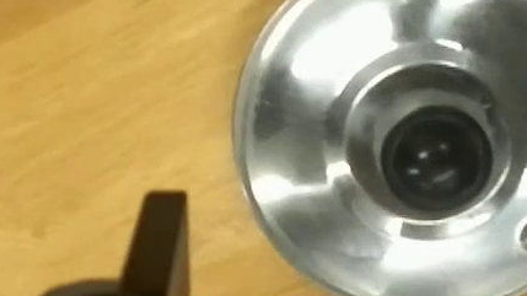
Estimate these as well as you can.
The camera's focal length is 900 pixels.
The black knob at [437, 141]: how wide, in millimeters? Reply in plain English. Width-wise, the black knob at [437, 141] comes in at 25 mm.
